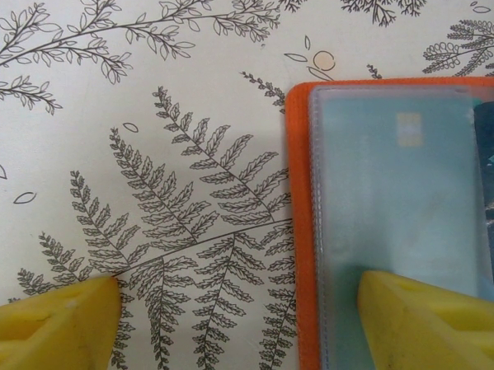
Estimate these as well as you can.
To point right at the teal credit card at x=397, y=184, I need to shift 4.7 centimeters to the right and 2.7 centimeters up.
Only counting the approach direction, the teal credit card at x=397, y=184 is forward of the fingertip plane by 1.4 centimeters.
